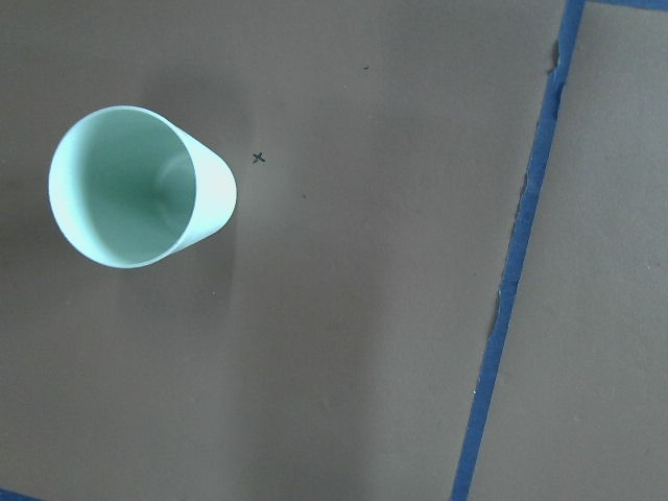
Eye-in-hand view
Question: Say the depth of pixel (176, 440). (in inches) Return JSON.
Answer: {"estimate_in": 12.8}

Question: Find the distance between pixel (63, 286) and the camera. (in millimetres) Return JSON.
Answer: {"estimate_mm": 326}

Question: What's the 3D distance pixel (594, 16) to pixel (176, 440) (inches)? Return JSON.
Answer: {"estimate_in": 14.4}

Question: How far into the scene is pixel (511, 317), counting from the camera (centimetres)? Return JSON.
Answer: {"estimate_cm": 28.8}

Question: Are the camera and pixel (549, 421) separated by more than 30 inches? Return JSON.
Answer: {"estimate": false}

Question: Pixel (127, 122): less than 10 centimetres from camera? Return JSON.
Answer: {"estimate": false}

